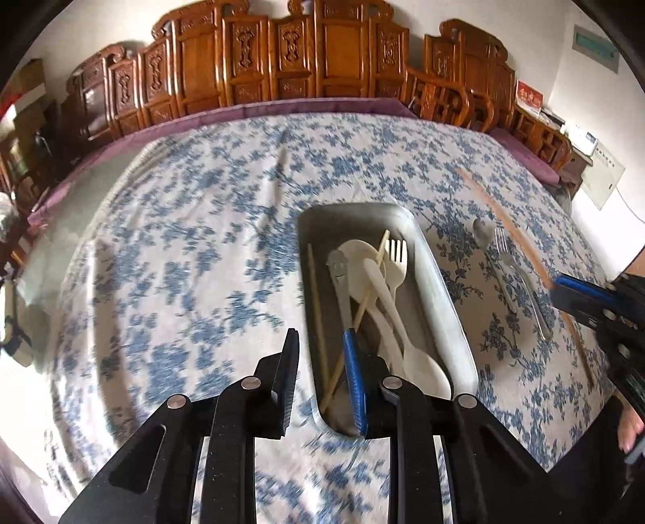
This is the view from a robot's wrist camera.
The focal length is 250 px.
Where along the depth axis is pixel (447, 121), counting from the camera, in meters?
0.738 m
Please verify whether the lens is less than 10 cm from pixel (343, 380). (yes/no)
No
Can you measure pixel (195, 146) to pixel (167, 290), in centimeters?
37.9 cm
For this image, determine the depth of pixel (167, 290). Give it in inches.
9.5 in
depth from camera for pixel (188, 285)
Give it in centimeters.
24.7 cm
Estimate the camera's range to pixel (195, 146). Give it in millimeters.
446 mm
